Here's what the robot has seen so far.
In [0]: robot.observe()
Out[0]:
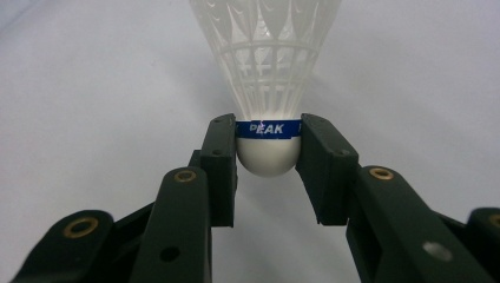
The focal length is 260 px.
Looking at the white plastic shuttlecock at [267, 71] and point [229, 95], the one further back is point [229, 95].
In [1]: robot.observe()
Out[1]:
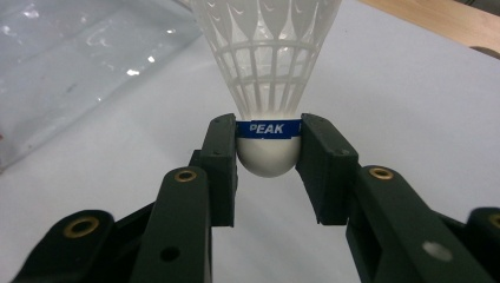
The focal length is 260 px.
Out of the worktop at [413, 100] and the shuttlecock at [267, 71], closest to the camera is the shuttlecock.
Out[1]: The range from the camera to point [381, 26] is 26.3 cm.
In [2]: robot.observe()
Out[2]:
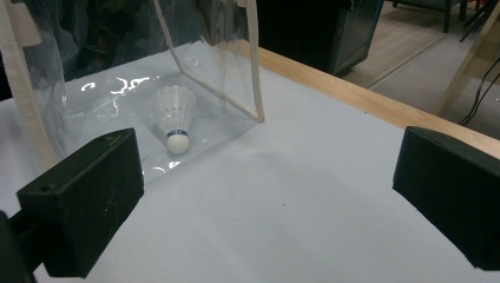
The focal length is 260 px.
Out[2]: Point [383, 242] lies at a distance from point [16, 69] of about 31.2 cm.
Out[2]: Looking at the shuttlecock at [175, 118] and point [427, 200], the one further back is the shuttlecock at [175, 118].
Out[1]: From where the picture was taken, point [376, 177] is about 7.2 cm away.
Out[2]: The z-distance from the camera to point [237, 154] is 31.0 cm.
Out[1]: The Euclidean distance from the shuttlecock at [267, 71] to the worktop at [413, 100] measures 18.2 cm.
